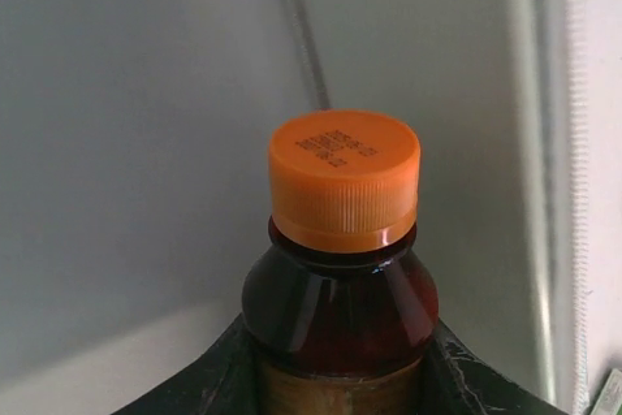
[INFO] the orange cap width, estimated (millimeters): 26
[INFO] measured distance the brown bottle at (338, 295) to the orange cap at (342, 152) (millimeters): 27
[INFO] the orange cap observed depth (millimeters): 99
